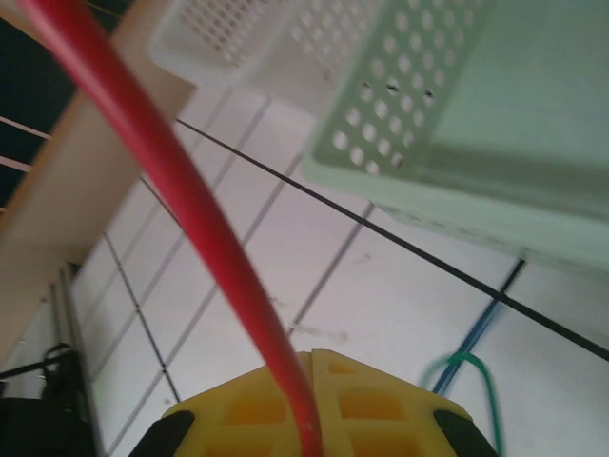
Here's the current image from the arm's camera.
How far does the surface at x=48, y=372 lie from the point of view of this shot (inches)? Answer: Roughly 17.7 in from the viewpoint.
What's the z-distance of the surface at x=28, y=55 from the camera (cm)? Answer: 49.3 cm.
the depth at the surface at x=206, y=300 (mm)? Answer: Maybe 332 mm.
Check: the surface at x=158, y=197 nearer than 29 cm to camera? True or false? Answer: false
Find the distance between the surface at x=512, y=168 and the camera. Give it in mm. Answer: The depth is 201 mm.
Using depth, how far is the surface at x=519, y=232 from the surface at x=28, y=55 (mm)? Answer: Just about 620 mm.
